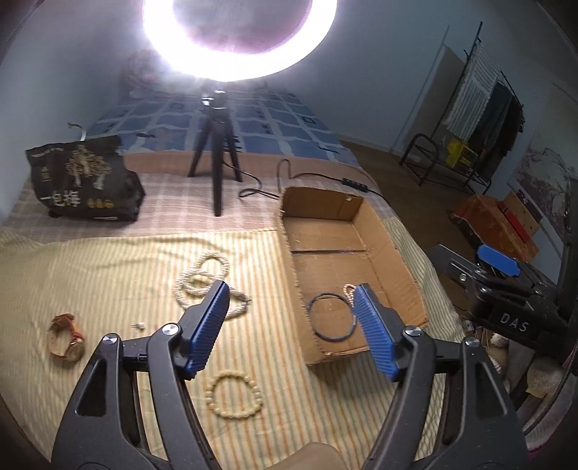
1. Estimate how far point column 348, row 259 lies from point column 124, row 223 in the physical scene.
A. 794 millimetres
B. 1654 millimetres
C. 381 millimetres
C.
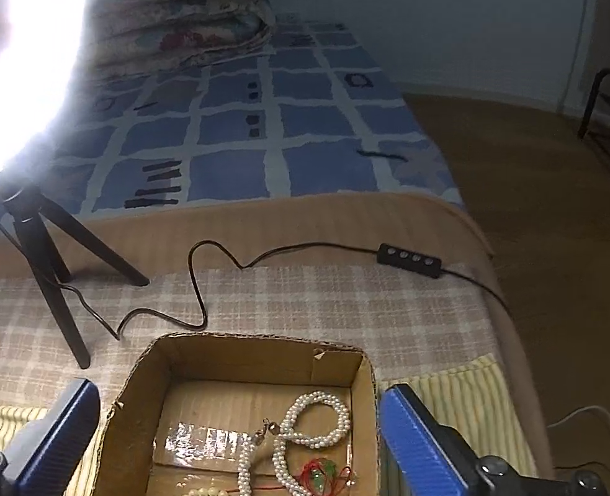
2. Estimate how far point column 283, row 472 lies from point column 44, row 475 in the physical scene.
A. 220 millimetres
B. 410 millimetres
A.
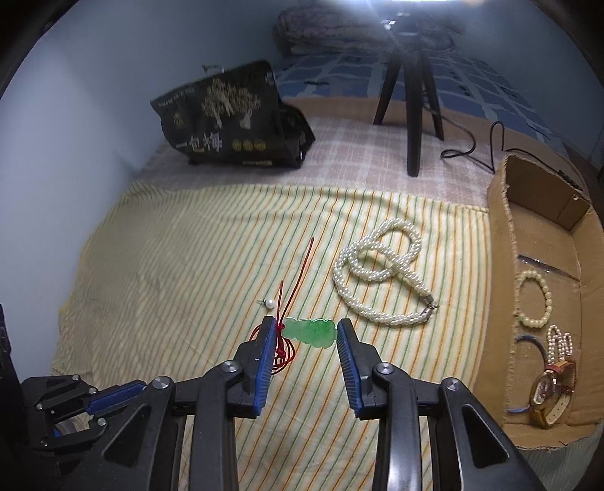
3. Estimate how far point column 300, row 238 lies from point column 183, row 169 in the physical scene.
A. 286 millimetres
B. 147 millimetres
A.
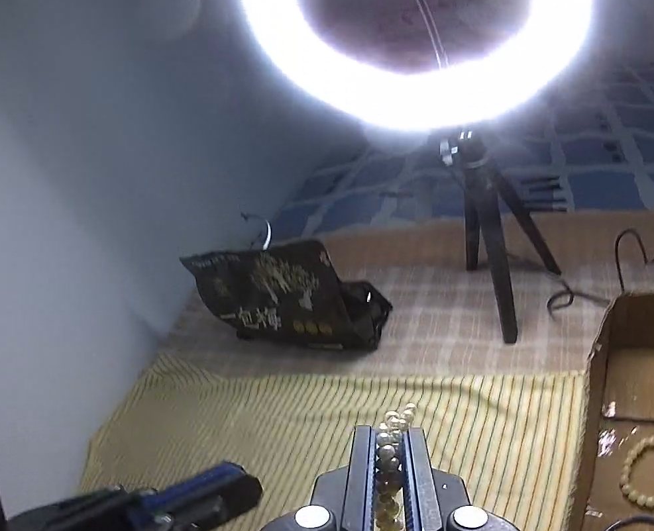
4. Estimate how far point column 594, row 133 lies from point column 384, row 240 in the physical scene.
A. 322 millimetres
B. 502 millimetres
B.
